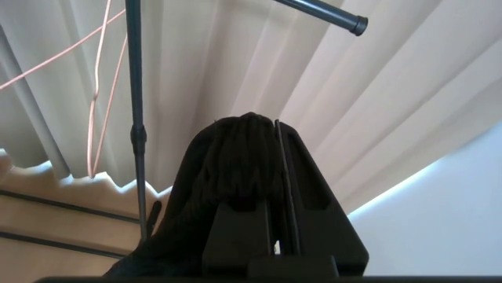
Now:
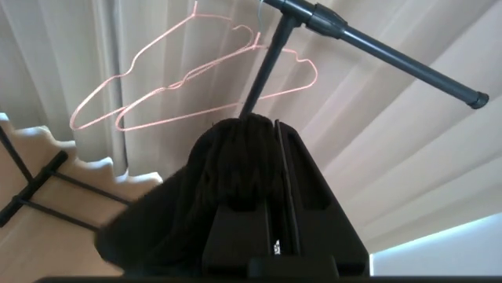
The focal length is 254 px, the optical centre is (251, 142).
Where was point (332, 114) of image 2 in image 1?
[262, 79]
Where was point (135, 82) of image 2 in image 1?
[45, 77]
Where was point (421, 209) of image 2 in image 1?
[376, 165]
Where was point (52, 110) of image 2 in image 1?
out of view
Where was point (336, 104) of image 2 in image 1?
[261, 67]
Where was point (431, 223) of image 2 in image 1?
[389, 178]
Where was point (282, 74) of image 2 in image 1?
[197, 42]
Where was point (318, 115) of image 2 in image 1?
[248, 83]
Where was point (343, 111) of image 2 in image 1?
[271, 74]
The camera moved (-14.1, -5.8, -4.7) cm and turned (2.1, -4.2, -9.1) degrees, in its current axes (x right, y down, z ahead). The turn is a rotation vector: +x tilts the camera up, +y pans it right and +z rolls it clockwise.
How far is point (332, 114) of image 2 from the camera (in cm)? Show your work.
Match in image 1: (262, 79)
Lens distortion: small
Without the rotation = (262, 79) rotated by (-2.1, 4.2, 9.1) degrees = (290, 92)
Disparity in x = 290 - 332 = -42 px
Pixels from centre = 290 - 251 = 39 px
Depth = (focal length * move right - pixels from centre * move ahead) / disparity = (254 * (-14.1) - 39 * (-4.7)) / (-42) = (-3581.4 - (-183.3)) / (-42) = -3398.1 / (-42) = 80.9 cm
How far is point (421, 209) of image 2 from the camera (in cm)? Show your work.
Match in image 1: (376, 165)
Lens distortion: small
Without the rotation = (376, 165) rotated by (-2.1, 4.2, 9.1) degrees = (394, 197)
Disparity in x = 394 - 421 = -27 px
Pixels from centre = 394 - 251 = 143 px
Depth = (focal length * move right - pixels from centre * move ahead) / disparity = (254 * (-14.1) - 143 * (-4.7)) / (-27) = (-3581.4 - (-672.1)) / (-27) = -2909.3 / (-27) = 107.8 cm
